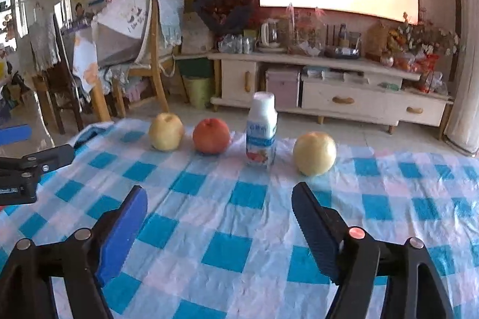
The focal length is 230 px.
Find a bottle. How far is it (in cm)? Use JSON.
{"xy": [262, 119], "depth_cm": 37.3}
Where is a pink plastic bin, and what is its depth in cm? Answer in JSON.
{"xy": [281, 80], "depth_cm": 135.6}
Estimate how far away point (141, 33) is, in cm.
131.8
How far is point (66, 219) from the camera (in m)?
0.312
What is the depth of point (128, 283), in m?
0.223
